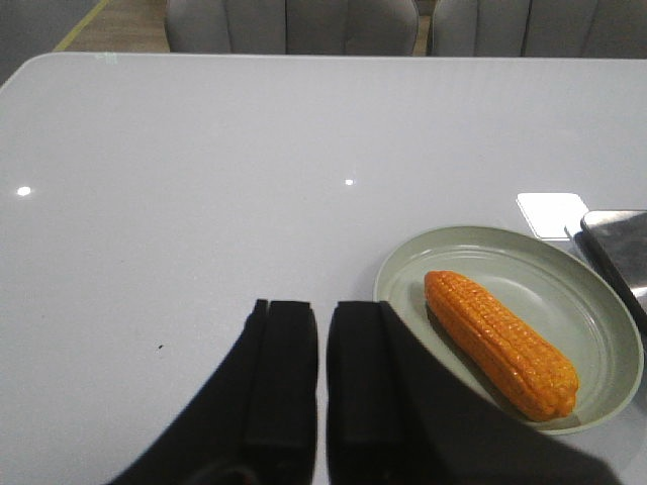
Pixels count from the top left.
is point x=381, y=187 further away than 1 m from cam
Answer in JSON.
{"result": false}
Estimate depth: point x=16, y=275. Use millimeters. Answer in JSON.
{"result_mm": 433}
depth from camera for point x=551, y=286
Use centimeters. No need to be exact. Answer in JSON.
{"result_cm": 43}
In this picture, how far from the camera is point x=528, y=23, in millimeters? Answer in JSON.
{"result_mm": 1095}
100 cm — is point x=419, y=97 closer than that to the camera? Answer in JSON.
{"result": true}
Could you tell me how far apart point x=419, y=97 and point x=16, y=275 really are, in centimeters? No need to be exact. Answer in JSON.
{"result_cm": 54}
